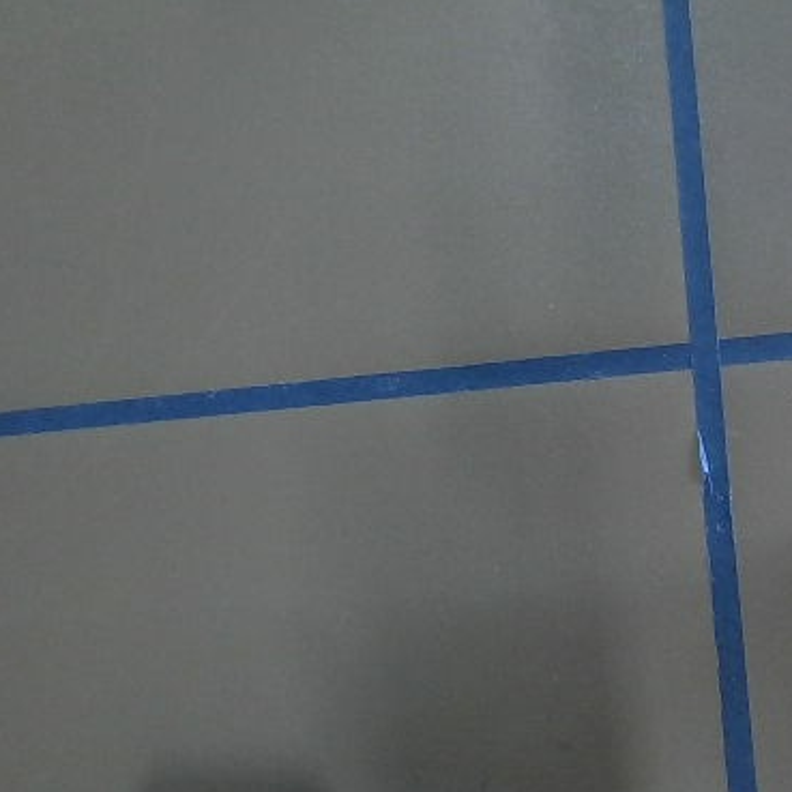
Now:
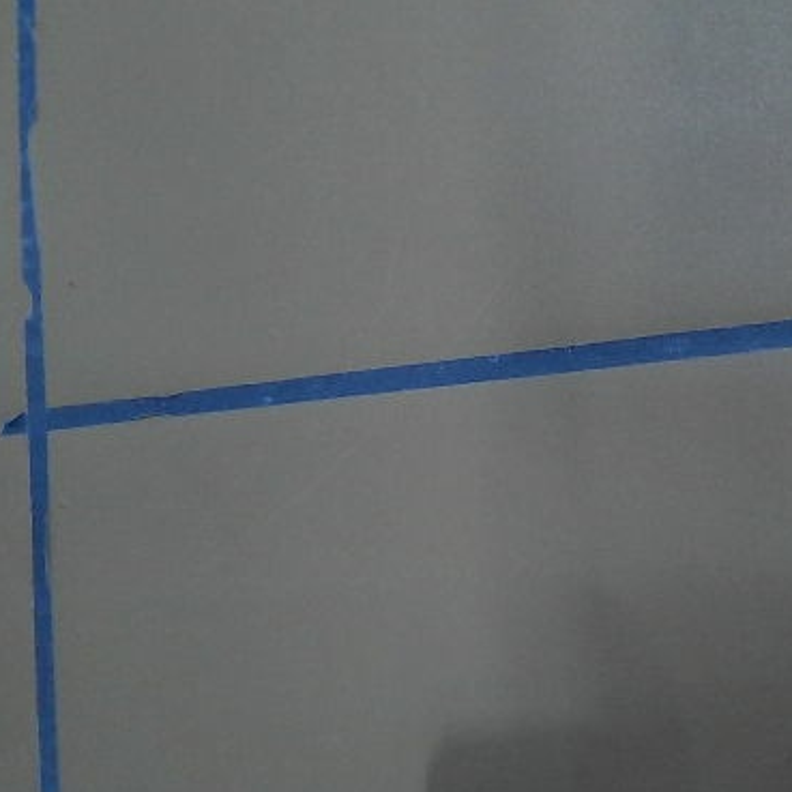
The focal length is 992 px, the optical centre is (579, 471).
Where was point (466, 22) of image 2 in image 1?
[196, 68]
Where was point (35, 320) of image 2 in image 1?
out of view
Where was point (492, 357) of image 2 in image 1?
[210, 392]
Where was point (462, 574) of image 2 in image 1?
[174, 606]
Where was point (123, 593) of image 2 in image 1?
out of view
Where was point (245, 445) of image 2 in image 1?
out of view
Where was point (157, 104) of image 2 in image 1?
out of view
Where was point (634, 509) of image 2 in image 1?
[343, 542]
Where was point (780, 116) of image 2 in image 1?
[486, 172]
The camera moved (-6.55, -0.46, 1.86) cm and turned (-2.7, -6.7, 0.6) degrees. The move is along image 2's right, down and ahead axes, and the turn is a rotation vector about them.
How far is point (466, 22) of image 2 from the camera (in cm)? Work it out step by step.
In image 1: (196, 68)
Lens distortion: small
Without the rotation = (196, 68) rotated by (2.7, 6.7, -0.6) degrees = (314, 32)
Disparity in x = 314 - 466 = -152 px
Pixels from centre = 314 - 579 = -265 px
Depth = (focal length * move right - pixels from centre * move ahead) / disparity = (992 * (-6.55) - (-265) * 1.86) / (-152) = (-6497.6 - (-492.9)) / (-152) = -6004.7 / (-152) = 39.5 cm
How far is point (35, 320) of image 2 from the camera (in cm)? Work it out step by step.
In image 1: out of view, so can't triangulate
Depth ≈ 43.7 cm
